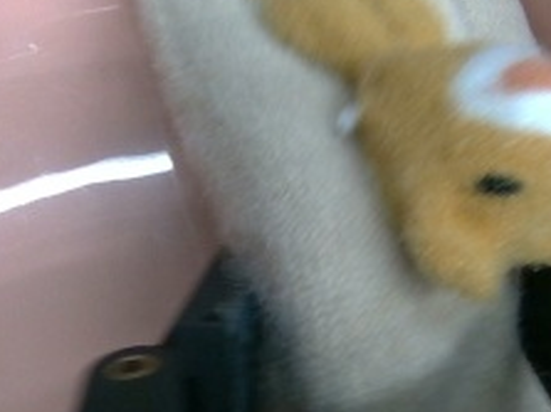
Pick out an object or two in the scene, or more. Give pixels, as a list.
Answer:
- cream glove [322, 277]

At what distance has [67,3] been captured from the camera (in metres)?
0.150

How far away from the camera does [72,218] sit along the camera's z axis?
13.7cm

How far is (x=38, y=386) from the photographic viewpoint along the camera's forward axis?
4.97 inches

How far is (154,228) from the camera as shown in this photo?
138 millimetres

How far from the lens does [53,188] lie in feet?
0.453

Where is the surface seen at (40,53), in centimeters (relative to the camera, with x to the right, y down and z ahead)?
(-5.8, -3.8, 14.6)

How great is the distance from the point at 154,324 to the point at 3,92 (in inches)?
2.67

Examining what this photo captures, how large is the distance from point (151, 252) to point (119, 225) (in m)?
0.010

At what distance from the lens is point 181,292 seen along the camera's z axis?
0.441ft

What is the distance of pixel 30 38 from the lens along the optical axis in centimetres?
14.7

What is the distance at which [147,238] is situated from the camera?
137 mm

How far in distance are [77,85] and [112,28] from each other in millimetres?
18

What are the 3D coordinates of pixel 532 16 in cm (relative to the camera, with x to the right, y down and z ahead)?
(6.8, -5.0, 13.6)

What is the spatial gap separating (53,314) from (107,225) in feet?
0.078
